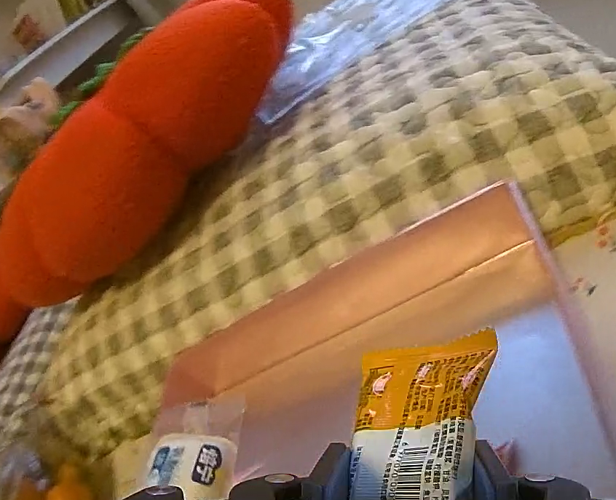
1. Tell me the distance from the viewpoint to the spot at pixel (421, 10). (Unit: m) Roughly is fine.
Maybe 0.46 m.
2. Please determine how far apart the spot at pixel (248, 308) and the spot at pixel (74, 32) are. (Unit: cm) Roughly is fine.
~152 cm
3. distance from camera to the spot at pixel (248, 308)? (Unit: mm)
About 352 mm.
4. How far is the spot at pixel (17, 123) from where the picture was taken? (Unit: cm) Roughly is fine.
Maybe 78 cm.
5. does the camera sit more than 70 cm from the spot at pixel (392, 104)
No
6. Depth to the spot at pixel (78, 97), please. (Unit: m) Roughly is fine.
0.45 m.
